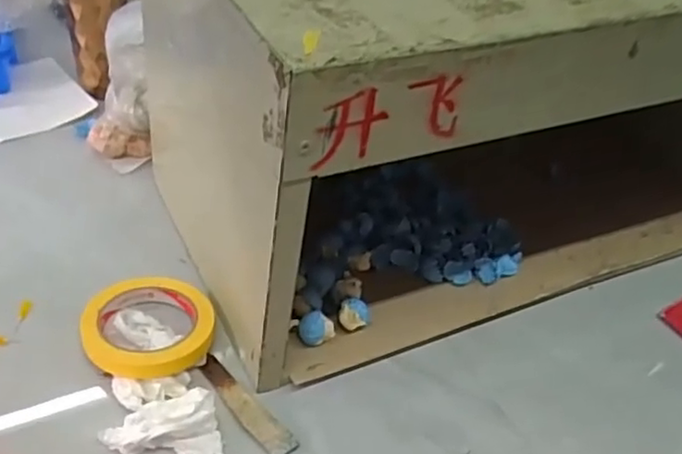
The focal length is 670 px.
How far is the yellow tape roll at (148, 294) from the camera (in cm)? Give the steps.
Endpoints: (79, 327), (216, 327)
Actual size ~ 11.4 cm
Apparent size = 216 - 79 = 137 px
Depth = focal length * actual size / apparent size = 670 * 11.4 / 137 = 55.8 cm
